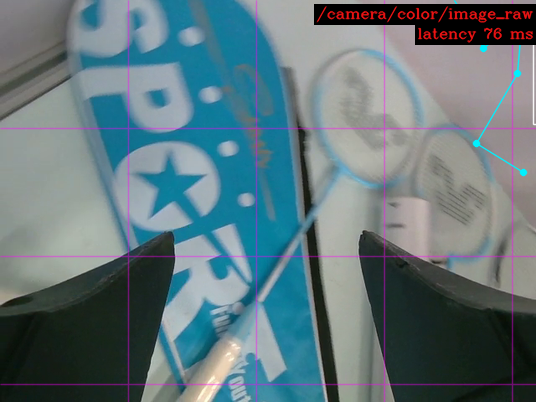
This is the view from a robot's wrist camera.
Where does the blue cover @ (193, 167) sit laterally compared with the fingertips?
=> Left by 82 millimeters
